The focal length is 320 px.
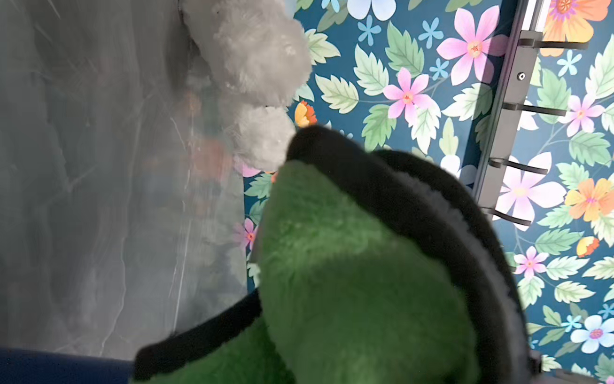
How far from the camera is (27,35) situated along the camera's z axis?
17.2cm

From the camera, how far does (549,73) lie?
1.391 ft

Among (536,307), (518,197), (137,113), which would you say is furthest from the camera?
(536,307)

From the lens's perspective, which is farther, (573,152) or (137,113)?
(573,152)

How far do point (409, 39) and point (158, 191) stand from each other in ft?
1.210

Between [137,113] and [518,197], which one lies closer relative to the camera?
[137,113]

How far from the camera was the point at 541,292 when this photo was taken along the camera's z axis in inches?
20.64

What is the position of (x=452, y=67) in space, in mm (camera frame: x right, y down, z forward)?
(209, -165, 445)

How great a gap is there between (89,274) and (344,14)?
0.406m

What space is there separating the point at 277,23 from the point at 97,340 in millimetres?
239

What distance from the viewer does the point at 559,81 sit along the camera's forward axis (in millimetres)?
426

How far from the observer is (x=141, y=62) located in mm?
264

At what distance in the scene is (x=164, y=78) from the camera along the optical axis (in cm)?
29.7

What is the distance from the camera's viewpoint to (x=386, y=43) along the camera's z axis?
447 millimetres

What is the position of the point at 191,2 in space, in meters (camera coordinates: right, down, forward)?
(-0.084, -0.130, 0.251)

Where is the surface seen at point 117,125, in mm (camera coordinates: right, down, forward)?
(-133, -43, 241)

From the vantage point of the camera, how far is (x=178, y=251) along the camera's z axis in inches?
13.84

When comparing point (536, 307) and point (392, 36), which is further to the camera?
point (536, 307)

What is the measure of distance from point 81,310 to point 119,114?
0.414ft

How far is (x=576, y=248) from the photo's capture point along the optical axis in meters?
0.494

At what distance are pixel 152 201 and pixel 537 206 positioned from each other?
54.4cm

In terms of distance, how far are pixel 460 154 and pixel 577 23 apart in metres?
0.213

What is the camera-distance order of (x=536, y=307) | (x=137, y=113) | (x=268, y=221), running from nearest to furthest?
(x=268, y=221), (x=137, y=113), (x=536, y=307)
